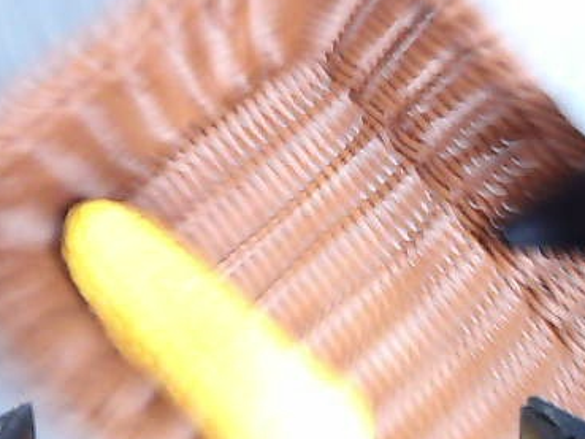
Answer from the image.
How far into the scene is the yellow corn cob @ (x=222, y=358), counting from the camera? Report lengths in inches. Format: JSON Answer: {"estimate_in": 10.9}
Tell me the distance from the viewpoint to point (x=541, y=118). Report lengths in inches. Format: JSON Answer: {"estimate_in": 12.3}
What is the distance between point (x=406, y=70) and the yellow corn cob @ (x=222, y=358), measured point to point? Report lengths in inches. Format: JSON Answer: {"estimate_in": 6.2}
